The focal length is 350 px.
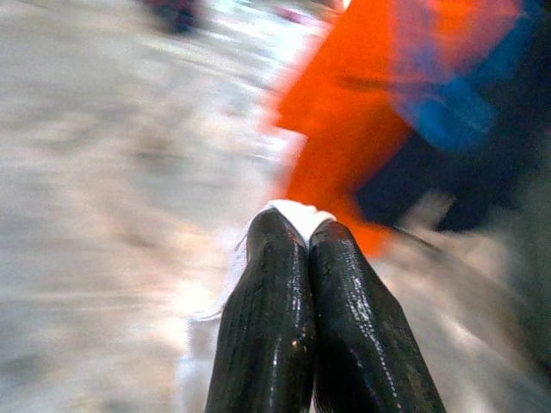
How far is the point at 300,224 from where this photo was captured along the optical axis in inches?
3.48

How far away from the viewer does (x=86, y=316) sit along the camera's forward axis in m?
0.753

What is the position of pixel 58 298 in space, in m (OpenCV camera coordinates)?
(-0.485, 0.203, 0.755)

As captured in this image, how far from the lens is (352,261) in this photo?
69 millimetres

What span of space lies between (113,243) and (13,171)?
0.321m

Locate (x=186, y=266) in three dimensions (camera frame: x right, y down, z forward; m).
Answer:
(-0.233, 0.153, 0.870)

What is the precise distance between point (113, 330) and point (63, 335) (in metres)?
0.101

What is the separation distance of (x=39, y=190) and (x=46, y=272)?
0.224 meters

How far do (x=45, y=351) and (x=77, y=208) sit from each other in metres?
0.332

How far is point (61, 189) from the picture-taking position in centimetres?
88.6

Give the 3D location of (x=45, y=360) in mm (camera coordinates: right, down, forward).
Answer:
(-487, 323, 716)

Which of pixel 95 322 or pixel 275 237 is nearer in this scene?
pixel 275 237

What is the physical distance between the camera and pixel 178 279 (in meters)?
0.843

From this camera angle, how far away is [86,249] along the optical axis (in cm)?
81.4

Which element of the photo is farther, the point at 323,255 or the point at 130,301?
the point at 130,301

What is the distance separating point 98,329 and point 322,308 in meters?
0.830

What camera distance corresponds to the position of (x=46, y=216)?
0.830m

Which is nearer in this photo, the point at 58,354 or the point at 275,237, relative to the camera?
the point at 275,237

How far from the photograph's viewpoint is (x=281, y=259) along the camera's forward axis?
68 mm

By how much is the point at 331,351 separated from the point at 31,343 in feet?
2.917

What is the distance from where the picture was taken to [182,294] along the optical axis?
2.706 feet
